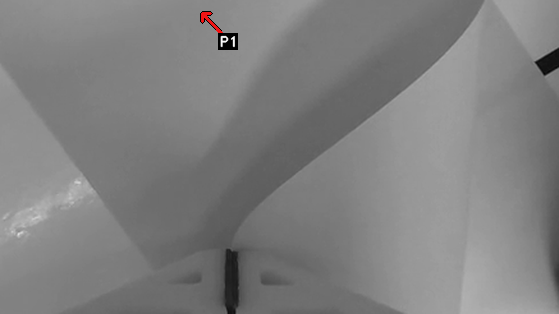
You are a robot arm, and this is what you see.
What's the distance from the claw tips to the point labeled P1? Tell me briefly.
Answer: roughly 5.3 centimetres
